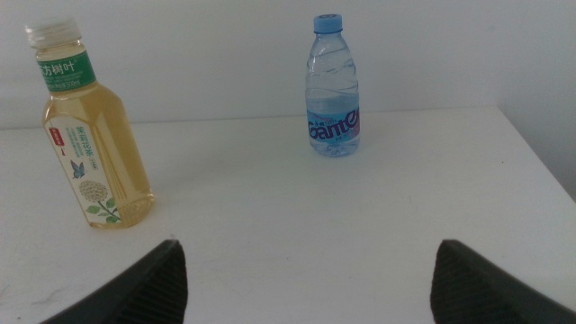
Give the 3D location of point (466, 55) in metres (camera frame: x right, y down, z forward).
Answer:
(0.249, -0.148, 0.570)

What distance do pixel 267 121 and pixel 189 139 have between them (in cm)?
12.0

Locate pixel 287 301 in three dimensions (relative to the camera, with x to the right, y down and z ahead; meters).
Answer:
(0.000, 0.110, 0.321)

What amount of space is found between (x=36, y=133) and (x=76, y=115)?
1.191 feet

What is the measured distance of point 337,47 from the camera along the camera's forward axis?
1.499ft

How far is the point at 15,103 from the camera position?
693mm

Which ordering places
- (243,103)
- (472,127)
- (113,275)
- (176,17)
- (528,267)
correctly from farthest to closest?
(243,103)
(176,17)
(472,127)
(113,275)
(528,267)

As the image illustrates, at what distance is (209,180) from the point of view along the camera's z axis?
19.23 inches

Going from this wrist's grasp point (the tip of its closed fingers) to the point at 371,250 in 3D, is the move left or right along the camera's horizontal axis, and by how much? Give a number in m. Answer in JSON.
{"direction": "right", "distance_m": 0.067}

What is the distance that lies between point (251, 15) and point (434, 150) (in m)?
0.31

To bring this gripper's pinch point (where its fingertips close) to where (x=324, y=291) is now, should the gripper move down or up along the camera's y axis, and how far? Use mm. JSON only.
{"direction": "down", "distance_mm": 72}

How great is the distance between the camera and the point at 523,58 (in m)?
0.56

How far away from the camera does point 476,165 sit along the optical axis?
467 mm

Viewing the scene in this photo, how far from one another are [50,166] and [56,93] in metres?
0.24

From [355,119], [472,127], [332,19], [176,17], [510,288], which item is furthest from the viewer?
[176,17]

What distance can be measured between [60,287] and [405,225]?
31.4 centimetres

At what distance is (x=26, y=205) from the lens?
470 millimetres

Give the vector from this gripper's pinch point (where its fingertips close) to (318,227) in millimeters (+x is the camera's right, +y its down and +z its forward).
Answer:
(23, 32, 276)

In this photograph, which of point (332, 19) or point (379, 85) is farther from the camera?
point (379, 85)

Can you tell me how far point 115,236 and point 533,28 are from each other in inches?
22.54

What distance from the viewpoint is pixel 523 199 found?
1.332 ft

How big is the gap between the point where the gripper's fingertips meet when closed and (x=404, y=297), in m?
0.23

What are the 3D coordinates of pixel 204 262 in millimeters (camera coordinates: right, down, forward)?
(-75, 91, 367)

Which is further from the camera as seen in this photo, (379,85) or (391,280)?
(379,85)

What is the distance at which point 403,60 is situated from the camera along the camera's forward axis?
58.3cm

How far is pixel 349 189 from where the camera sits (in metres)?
0.45

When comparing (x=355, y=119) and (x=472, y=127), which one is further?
(x=472, y=127)
